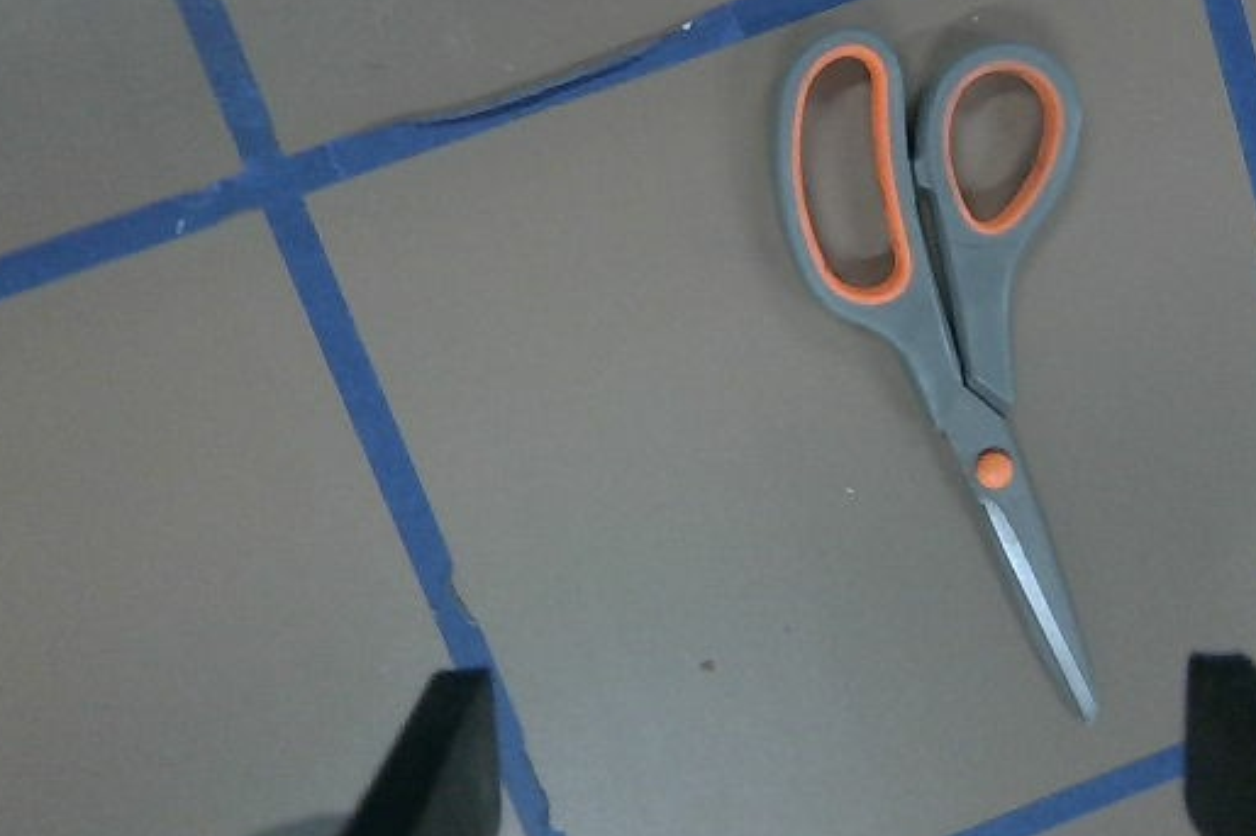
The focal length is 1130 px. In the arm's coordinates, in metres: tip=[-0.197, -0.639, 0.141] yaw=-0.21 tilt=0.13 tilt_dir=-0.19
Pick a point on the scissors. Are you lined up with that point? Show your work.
Scissors: at (947, 327)
Spot straight below the gripper: (732, 448)
Error right in the image ≈ 0.055 m
Error up in the image ≈ 0.031 m
Image right, in the arm's axes = (cos(yaw), sin(yaw)) = (cos(-0.21), sin(-0.21)) = (0.978, -0.208)
Image up, in the arm's axes = (-sin(yaw), cos(yaw)) = (0.208, 0.978)
Move = error right · image right + error up · image up = 0.055 · (0.978, -0.208) + 0.031 · (0.208, 0.978) = (0.060, 0.019) m
Target = tip + move = (-0.197, -0.639) + (0.060, 0.019) = (-0.137, -0.620) m
Length of the move = √(0.060² + 0.019²) = 0.063 m
Lined up (within 0.02 m)? 0.063 ≥ 0.02, so no
